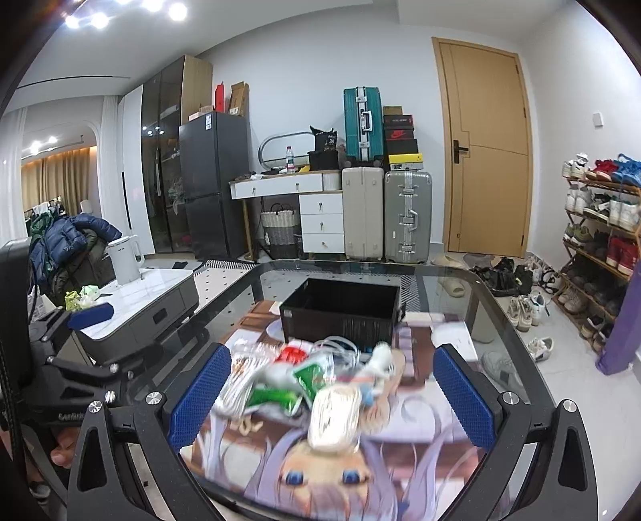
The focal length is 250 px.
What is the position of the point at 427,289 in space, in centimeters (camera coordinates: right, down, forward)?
(24.2, 2.9, 59.2)

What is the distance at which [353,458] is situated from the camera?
0.684 feet

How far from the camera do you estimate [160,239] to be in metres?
2.442

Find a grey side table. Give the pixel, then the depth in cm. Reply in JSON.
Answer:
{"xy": [152, 297], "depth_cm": 78.3}

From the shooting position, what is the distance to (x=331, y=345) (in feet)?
1.103

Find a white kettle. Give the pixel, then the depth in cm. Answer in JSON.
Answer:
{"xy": [126, 259], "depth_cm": 91.5}

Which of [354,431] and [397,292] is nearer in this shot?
[354,431]

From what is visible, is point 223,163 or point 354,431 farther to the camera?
point 223,163

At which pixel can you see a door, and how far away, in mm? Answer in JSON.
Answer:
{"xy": [487, 152], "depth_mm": 1691}

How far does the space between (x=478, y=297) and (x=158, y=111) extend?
10.706 ft

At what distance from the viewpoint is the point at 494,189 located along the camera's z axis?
180.9 cm

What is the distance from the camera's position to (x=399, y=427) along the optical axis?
9.48 inches

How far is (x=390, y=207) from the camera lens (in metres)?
1.678

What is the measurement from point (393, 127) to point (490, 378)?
1.854 meters

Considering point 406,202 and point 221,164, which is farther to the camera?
point 221,164

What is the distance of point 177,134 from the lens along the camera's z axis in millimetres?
1853

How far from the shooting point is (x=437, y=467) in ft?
0.595

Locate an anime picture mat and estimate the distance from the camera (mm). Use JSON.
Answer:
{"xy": [321, 473], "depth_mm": 192}

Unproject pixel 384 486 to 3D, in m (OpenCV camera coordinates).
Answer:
(0.052, 0.205, 0.172)

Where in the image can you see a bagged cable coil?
[335,417]

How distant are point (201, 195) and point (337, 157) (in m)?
1.294

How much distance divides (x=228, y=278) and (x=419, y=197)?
5.092ft

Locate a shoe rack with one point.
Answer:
(601, 233)
